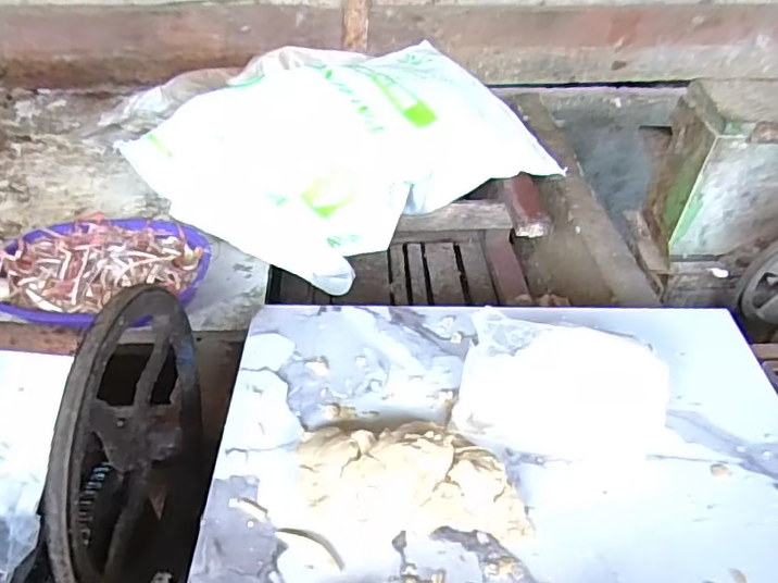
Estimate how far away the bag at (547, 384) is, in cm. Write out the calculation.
Edges: (462, 370), (666, 412)
Real span ≈ 17.4 cm
Span in pixels = √((666 − 462)² + (412 − 370)²) = 208 px
Focal length ≈ 610 px
Depth = focal length × real span / span in pixels = 610 × 17.4 / 208 = 51.0 cm
